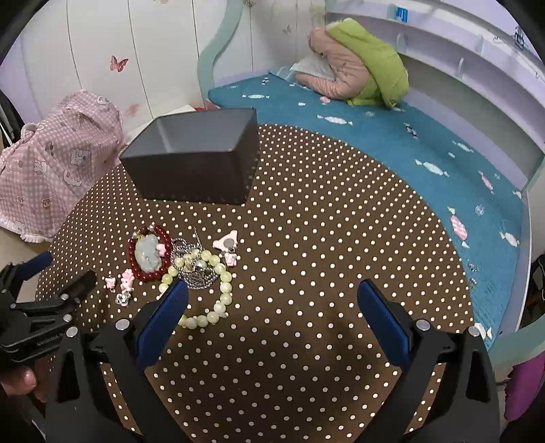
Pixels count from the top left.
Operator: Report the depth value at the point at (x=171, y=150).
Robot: It's 17.2 centimeters away.
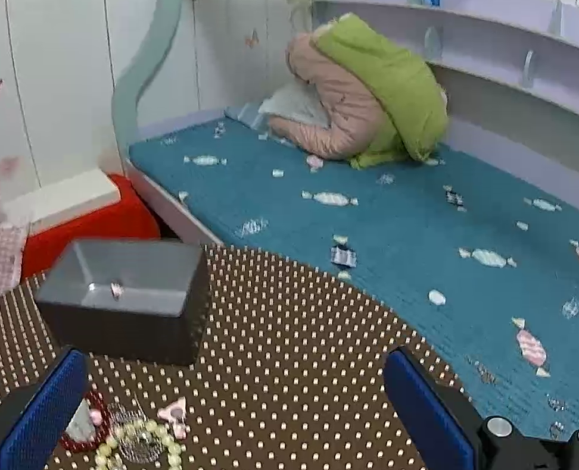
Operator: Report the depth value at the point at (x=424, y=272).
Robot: It's 84.7 centimeters away.
